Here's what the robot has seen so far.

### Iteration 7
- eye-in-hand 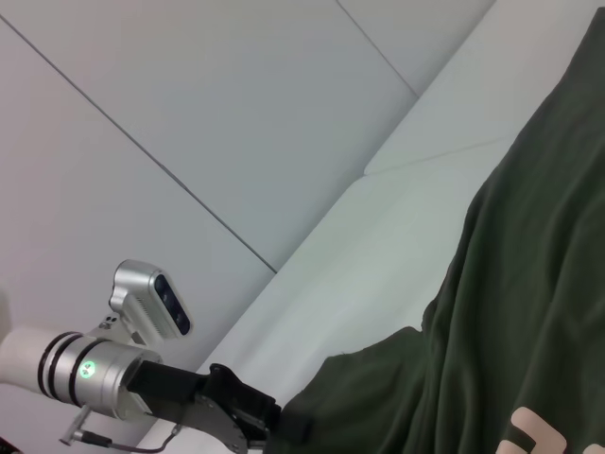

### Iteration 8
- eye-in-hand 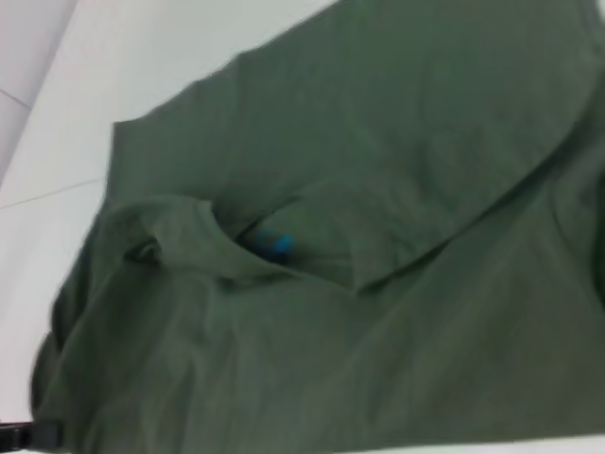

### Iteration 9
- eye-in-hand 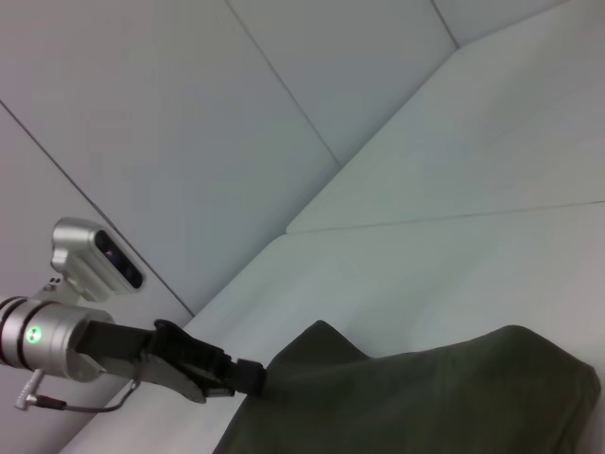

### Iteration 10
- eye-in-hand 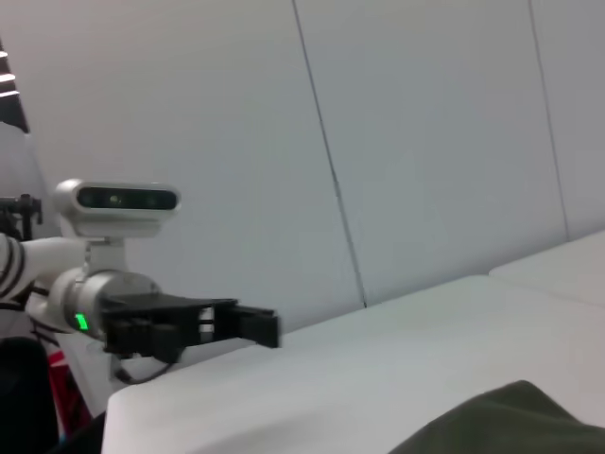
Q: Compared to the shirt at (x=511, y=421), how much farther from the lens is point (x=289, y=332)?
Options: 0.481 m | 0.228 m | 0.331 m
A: 0.481 m
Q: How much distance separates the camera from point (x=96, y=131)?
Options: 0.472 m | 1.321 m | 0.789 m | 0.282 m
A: 0.789 m
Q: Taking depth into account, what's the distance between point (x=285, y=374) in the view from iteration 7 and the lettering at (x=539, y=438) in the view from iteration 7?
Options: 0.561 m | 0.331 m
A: 0.331 m
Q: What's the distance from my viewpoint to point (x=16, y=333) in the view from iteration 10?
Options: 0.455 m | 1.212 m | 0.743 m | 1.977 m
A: 1.977 m
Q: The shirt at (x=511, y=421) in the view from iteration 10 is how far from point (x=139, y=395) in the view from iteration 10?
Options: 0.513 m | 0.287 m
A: 0.513 m
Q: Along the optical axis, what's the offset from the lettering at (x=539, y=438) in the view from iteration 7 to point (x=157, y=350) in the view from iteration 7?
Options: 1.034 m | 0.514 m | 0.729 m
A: 0.514 m
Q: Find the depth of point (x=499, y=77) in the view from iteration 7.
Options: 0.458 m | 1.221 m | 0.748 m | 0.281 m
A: 0.748 m
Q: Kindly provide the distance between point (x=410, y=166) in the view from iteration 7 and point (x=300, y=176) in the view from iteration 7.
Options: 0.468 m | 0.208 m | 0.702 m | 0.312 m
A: 0.208 m
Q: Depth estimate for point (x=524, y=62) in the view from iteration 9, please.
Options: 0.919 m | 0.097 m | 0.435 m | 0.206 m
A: 0.919 m
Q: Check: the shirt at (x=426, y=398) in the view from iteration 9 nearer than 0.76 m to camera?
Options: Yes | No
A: Yes
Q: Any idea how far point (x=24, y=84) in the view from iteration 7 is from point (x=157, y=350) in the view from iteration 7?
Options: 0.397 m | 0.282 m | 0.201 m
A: 0.397 m
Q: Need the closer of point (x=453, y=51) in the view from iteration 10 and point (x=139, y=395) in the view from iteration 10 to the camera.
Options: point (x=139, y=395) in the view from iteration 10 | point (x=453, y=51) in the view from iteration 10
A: point (x=139, y=395) in the view from iteration 10
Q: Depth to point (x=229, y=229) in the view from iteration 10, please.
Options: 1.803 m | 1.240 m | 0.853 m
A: 0.853 m
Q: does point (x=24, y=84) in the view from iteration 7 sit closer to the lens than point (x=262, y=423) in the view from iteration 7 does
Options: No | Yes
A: No
